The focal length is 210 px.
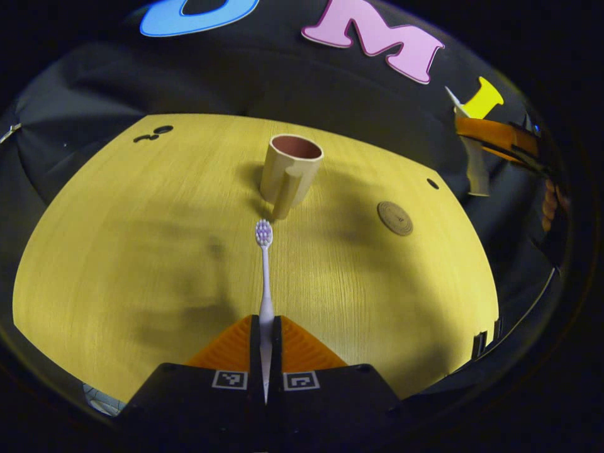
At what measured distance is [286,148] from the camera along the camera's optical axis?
296 millimetres

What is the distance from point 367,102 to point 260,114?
0.302 m

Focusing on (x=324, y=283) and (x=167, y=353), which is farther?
(x=324, y=283)

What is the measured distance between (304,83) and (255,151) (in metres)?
0.248

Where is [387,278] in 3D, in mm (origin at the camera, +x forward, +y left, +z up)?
(281, -133, -88)

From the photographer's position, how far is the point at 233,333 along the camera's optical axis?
10.3cm

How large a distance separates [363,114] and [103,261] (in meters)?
0.672

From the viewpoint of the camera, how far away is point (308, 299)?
22.5 centimetres

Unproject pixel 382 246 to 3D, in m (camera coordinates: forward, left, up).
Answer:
(0.321, -0.138, -0.037)

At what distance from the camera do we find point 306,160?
0.798 ft

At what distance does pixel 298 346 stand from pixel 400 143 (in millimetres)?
693

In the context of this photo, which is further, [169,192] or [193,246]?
[169,192]

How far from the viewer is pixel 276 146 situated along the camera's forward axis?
27.9cm

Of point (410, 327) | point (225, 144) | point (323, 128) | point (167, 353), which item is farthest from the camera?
point (323, 128)

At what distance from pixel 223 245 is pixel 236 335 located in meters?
0.153

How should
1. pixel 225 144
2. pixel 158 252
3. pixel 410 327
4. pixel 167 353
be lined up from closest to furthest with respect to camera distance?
pixel 167 353
pixel 158 252
pixel 410 327
pixel 225 144

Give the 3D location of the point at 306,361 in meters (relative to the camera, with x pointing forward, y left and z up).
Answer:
(0.081, -0.006, -0.077)

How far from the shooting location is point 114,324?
0.392ft

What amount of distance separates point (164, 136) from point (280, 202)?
36.3cm

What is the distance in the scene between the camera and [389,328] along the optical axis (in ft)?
0.752

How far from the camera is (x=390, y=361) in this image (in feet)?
0.642

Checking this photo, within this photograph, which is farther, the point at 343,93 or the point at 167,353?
the point at 343,93

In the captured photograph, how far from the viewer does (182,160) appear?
0.308 metres
